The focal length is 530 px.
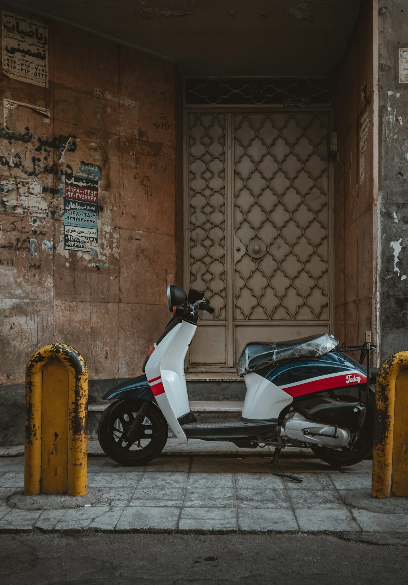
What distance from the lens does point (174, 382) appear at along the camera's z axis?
4664mm

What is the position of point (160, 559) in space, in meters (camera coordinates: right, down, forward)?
(-0.24, 1.46, 2.93)

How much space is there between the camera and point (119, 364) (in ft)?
21.4

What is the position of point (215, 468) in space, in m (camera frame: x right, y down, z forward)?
(0.10, 1.55, 4.72)

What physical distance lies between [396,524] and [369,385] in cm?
125

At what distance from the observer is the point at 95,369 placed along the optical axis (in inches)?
250

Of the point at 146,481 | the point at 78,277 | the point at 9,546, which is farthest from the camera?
the point at 78,277

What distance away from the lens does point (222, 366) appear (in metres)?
7.17

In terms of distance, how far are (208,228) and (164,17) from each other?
103 inches

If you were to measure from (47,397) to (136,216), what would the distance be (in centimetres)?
335

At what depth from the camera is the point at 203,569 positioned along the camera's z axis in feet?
9.21

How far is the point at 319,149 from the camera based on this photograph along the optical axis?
735 cm

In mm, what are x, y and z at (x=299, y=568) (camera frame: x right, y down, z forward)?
(503, 1450, 2809)

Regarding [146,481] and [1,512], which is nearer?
[1,512]

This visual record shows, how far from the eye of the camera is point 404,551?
3.02 meters

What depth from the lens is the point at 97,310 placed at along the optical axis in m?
6.41

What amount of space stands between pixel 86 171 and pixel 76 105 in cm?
79

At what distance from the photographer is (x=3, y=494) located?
396cm

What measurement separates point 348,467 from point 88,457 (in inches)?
95.4

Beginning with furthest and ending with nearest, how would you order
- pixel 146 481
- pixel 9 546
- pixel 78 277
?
pixel 78 277
pixel 146 481
pixel 9 546

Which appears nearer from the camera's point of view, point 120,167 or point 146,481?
point 146,481

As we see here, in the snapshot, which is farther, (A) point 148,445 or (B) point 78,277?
(B) point 78,277

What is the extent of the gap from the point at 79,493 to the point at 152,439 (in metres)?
0.97
